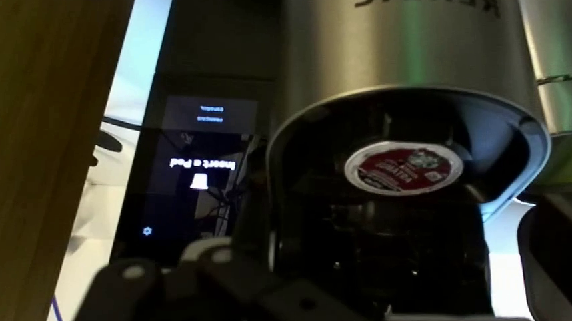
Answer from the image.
Now determine: the spot at (113, 288) or the spot at (485, 271), which is farther from the camera?
Answer: That's the spot at (485, 271).
Which one is farther, camera-wise: the spot at (83, 4) or the spot at (189, 152)?
Answer: The spot at (83, 4), I'd say.
How far into the scene is the spot at (402, 175), counting from the camera?
Answer: Depth: 21.8 centimeters.
distance camera the spot at (175, 162)
Answer: I'd say 28.5 centimeters.
How far does the camera sit from the spot at (358, 255)?
Answer: Depth: 24.9 centimeters.
Measure the straight-line distance from the spot at (402, 175) to the spot at (358, 255).
Answer: Roughly 5.4 centimeters in a straight line.
